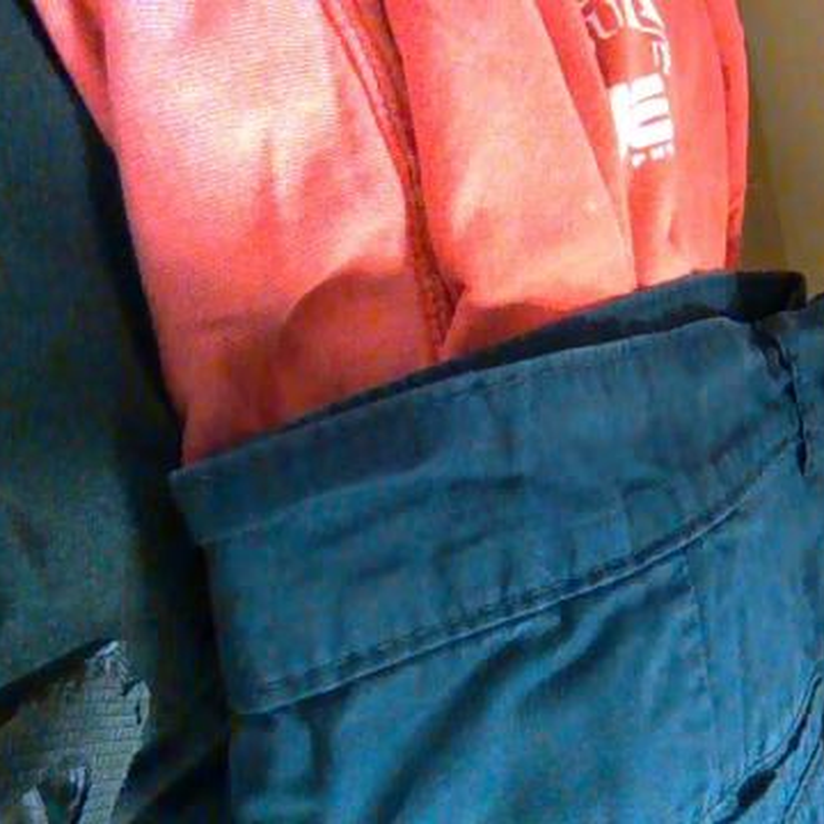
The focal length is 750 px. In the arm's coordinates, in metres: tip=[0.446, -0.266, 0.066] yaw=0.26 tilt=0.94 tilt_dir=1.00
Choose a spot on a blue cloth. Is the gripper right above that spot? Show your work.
Blue cloth: pixel (541, 552)
Where the gripper would land: (369, 657)
Error right in the image ≈ 0.030 m
Error up in the image ≈ 0.015 m
Image right, in the arm's axes = (cos(yaw), sin(yaw)) = (cos(0.26), sin(0.26)) = (0.966, 0.257)
Image up, in the arm's axes = (-sin(yaw), cos(yaw)) = (-0.257, 0.966)
Move = error right × image right + error up × image up = 0.030 × (0.966, 0.257) + 0.015 × (-0.257, 0.966) = (0.025, 0.022) m
Goal = tip + move = (0.446, -0.266) + (0.025, 0.022) = (0.471, -0.244) m
Distance to move = √(0.025² + 0.022²) = 0.033 m
Lined up (within 0.02 m)? 0.033 ≥ 0.02, so no
